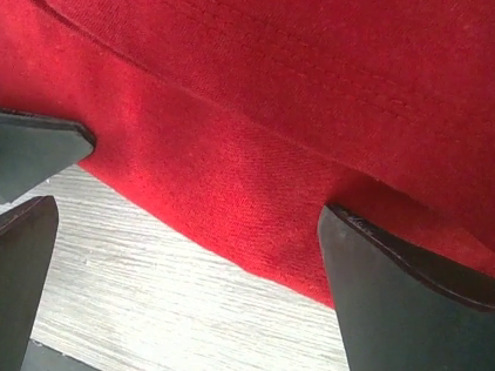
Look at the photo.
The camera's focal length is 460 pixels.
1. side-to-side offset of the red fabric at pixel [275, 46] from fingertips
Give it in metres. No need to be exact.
right: 0.02
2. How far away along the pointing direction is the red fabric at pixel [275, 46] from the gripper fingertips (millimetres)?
13
